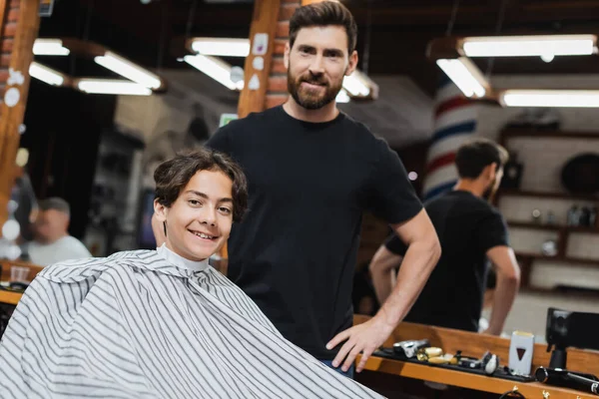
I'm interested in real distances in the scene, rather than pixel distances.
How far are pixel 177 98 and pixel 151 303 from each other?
5757 mm

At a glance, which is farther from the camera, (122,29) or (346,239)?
(122,29)

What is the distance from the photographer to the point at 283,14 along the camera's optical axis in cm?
337

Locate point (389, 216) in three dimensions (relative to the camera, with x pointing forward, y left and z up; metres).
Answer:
(2.20, -0.28, -0.05)

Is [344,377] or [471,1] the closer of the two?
[344,377]

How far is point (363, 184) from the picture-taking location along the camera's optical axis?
2104mm

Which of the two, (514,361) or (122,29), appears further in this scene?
(122,29)

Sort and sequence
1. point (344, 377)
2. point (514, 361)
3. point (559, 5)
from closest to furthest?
point (344, 377)
point (514, 361)
point (559, 5)

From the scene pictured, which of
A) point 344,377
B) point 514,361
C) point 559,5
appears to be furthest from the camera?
point 559,5

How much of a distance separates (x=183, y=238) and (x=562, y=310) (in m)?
1.39

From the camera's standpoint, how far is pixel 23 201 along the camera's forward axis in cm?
439

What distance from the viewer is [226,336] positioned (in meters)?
1.93

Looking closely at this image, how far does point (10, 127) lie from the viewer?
4.16 m

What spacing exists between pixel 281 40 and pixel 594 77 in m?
4.73

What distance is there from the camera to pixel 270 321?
6.63 ft

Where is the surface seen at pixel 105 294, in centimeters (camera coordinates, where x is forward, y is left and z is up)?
(183, 50, -25)

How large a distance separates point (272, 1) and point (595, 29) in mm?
1902

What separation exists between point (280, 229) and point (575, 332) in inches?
45.3

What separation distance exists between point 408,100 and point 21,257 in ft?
19.2

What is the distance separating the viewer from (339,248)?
2.08 meters

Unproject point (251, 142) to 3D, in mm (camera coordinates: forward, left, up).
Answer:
(2154, 147, 174)

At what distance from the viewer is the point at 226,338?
1.92m

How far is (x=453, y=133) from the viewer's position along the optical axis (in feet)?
23.8
